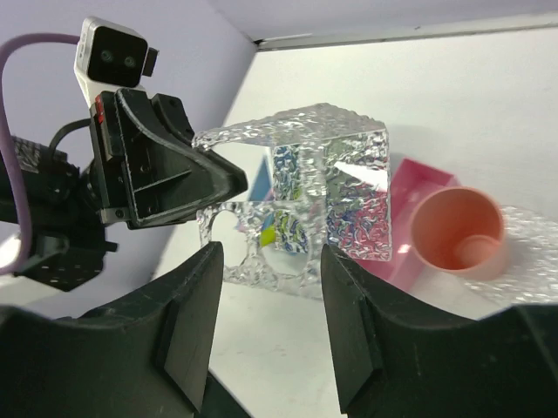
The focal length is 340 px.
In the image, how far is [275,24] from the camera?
0.83 meters

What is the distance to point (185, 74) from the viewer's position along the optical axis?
0.86 m

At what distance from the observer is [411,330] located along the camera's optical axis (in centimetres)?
5.1

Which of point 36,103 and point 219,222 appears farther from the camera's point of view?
point 36,103

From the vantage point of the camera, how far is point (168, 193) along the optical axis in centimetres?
23.6

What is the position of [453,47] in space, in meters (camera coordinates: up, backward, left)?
(0.255, -0.538, -0.280)

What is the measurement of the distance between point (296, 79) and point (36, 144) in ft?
1.95

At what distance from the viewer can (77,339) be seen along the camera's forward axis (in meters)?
0.04

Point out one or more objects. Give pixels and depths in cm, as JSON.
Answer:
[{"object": "tray", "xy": [305, 183], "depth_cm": 18.7}]

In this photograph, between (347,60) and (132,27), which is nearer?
(347,60)

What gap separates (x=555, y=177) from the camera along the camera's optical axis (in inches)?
15.65

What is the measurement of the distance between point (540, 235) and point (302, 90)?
516 millimetres

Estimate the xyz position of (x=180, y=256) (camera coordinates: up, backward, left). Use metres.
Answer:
(-0.118, -0.832, 0.233)

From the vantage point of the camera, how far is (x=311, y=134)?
18.6cm

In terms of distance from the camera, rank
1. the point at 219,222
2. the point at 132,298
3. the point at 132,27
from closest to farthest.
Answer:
the point at 132,298, the point at 219,222, the point at 132,27

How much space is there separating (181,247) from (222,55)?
0.52 m

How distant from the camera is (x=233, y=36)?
916 mm

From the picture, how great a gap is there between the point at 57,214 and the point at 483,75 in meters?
0.56
